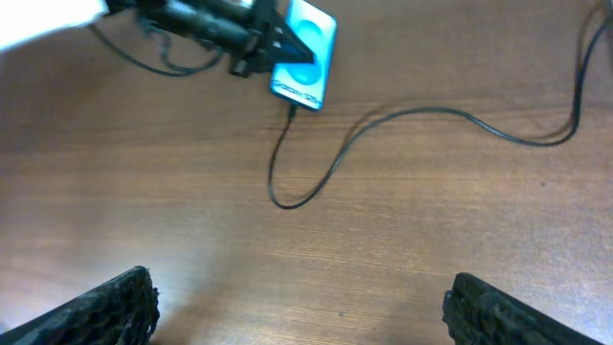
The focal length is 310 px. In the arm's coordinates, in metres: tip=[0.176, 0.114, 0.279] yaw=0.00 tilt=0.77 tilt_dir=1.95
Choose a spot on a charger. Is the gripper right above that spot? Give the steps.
Charger: pixel (331, 172)
Going straight down, the gripper lands at: (389, 267)
Offset right in the image ≈ -0.067 m
Offset up in the image ≈ 0.118 m
Image right, in the arm's axes = (cos(yaw), sin(yaw)) = (cos(0.00), sin(0.00)) = (1.000, 0.000)
Image up, in the arm's axes = (-sin(yaw), cos(yaw)) = (0.000, 1.000)
Move = offset right × image right + offset up × image up = -0.067 × (1.000, 0.000) + 0.118 × (0.000, 1.000) = (-0.067, 0.118) m
Goal = tip + move = (0.176, 0.114) + (-0.067, 0.118) = (0.109, 0.232) m
Distance to move = √((-0.067)² + 0.118²) = 0.136 m
Lined up (within 0.02 m)? 0.136 ≥ 0.02, so no
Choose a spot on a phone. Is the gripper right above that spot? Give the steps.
Phone: pixel (311, 80)
Going straight down, the gripper lands at: (389, 267)
Offset right in the image ≈ -0.083 m
Offset up in the image ≈ 0.240 m
Image right, in the arm's axes = (cos(yaw), sin(yaw)) = (cos(0.00), sin(0.00)) = (1.000, 0.000)
Image up, in the arm's axes = (-sin(yaw), cos(yaw)) = (0.000, 1.000)
Move = offset right × image right + offset up × image up = -0.083 × (1.000, 0.000) + 0.240 × (0.000, 1.000) = (-0.083, 0.240) m
Goal = tip + move = (0.176, 0.114) + (-0.083, 0.240) = (0.093, 0.354) m
Distance to move = √((-0.083)² + 0.240²) = 0.254 m
Lined up (within 0.02 m)? 0.254 ≥ 0.02, so no
